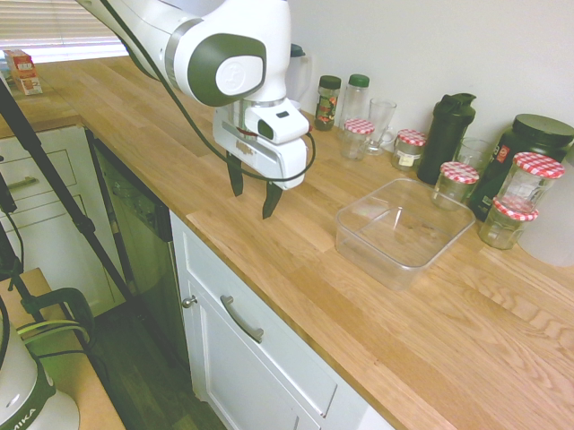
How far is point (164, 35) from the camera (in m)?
0.412
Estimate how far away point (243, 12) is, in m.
0.412
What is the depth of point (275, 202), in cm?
61.5
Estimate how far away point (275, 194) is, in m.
0.597
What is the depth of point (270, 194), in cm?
59.2
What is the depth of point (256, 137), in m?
0.546
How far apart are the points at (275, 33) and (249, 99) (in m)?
0.092
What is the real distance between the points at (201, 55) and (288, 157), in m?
0.179
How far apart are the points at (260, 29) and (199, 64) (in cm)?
9.6
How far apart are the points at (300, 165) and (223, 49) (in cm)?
19.9
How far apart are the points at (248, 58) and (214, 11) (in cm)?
6.9
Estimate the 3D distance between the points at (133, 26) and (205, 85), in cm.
12.4
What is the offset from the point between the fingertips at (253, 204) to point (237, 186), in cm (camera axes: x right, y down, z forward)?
-3.1, -3.4, 0.2
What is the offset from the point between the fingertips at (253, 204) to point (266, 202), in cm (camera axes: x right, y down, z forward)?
2.8, -0.2, -5.4
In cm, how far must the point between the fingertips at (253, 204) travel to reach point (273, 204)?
6.3
